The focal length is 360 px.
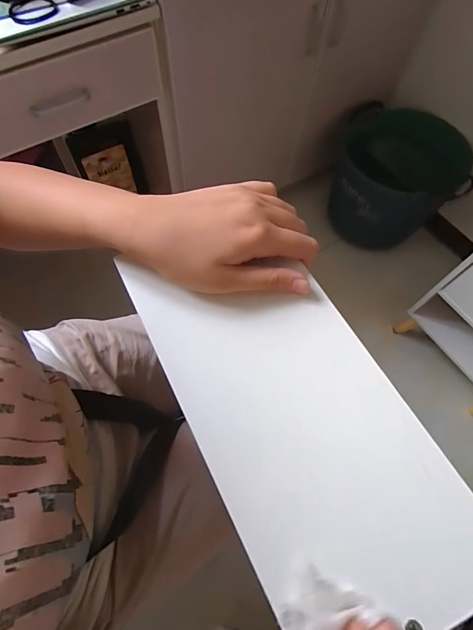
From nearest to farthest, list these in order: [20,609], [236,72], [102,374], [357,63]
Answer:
1. [20,609]
2. [102,374]
3. [236,72]
4. [357,63]

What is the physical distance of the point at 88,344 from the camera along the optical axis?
19.37 inches

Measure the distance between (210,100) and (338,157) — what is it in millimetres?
471

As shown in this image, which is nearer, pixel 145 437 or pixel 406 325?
pixel 145 437

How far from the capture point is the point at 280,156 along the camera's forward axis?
3.486 feet

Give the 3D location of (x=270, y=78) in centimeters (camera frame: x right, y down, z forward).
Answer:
(7.9, -55.9, 80.6)

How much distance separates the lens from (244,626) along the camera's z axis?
982 mm

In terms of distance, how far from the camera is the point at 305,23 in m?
0.70

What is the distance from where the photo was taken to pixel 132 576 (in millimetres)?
404

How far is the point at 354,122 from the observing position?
1.04 meters

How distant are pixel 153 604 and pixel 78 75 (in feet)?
4.26

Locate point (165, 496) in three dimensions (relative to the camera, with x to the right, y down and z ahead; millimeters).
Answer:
(-84, 206, 440)

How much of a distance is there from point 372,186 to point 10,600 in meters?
1.12

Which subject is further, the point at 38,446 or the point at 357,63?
the point at 357,63

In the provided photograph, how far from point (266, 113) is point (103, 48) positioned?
489 mm

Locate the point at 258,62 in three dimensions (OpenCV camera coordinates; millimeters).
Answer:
(48, -559, 752)

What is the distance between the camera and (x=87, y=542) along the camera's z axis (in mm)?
284

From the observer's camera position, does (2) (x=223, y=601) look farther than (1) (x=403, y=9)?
Yes

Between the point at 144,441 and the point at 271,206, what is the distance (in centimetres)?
38.7

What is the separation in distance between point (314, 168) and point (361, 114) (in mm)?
202

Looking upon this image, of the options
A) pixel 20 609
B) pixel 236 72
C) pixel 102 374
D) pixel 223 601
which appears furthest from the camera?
pixel 223 601

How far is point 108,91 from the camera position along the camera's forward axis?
1.949 feet
